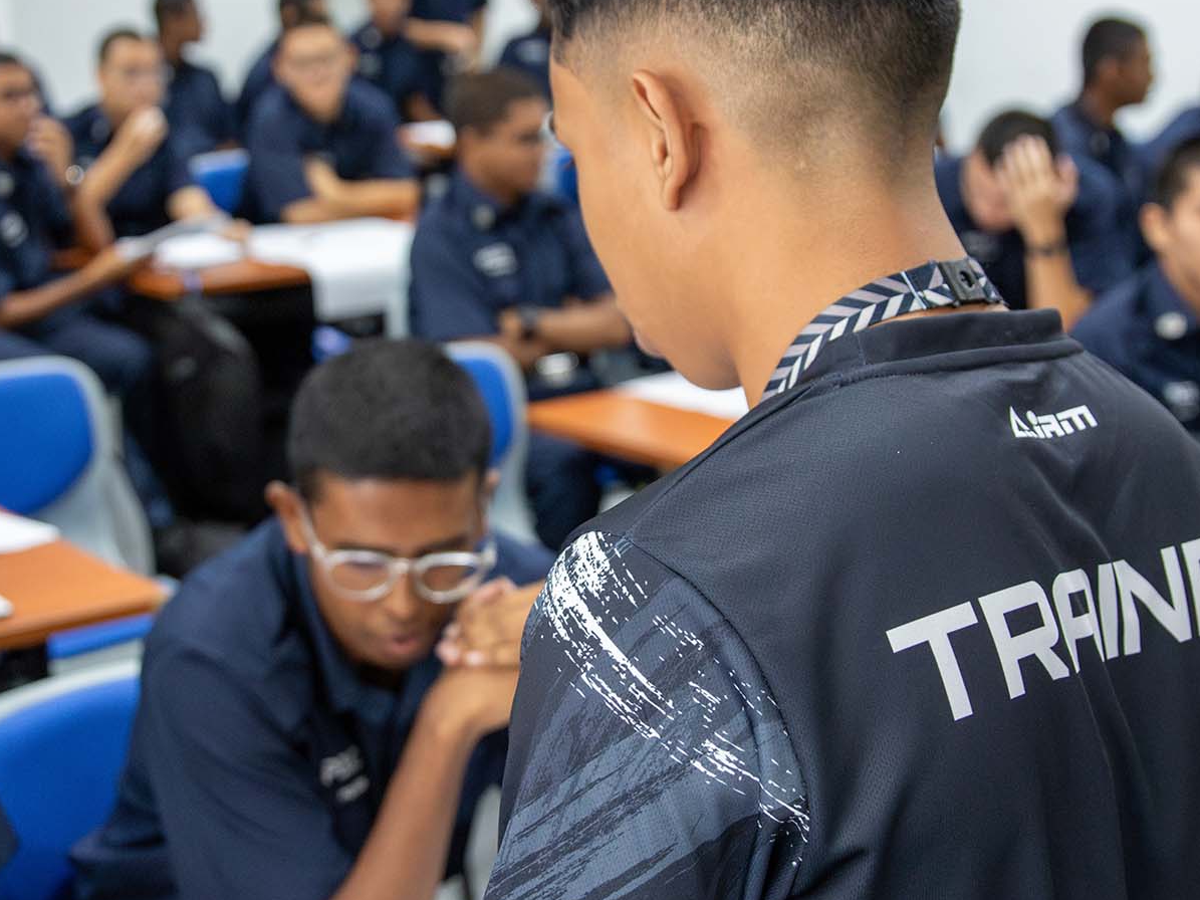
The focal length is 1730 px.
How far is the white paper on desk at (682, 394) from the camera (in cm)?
405.5
